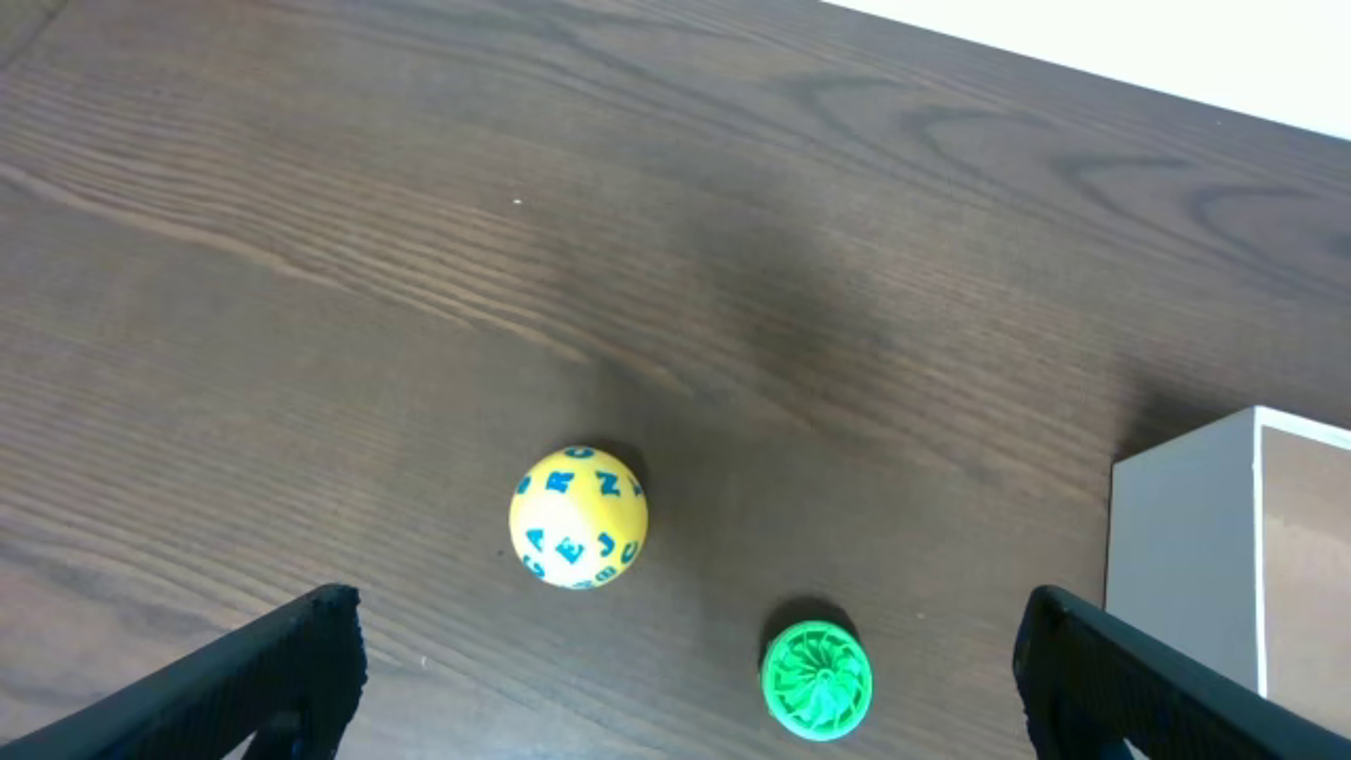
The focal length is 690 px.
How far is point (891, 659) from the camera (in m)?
0.35
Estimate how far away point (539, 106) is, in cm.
47.4
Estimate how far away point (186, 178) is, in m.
0.43
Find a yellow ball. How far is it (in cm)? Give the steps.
Position in the image: (579, 505)
Edge pixels: (528, 568), (628, 468)
Apparent span = sqrt((628 - 528)**2 + (568 - 468)**2) = 141 px
Actual span ~ 6.4 cm
Distance = focal length * actual span / apparent span = 690 * 6.4 / 141 = 31.3 cm
